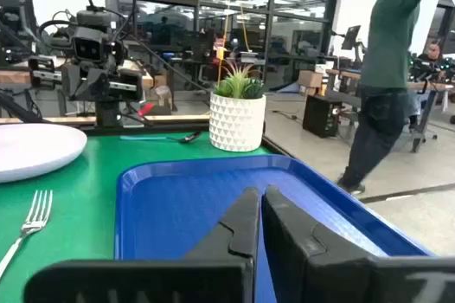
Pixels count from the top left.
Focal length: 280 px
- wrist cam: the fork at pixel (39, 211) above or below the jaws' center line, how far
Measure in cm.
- Offset is 15.3 centimeters down.
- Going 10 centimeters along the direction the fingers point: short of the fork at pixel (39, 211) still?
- Yes
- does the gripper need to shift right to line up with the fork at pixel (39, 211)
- No
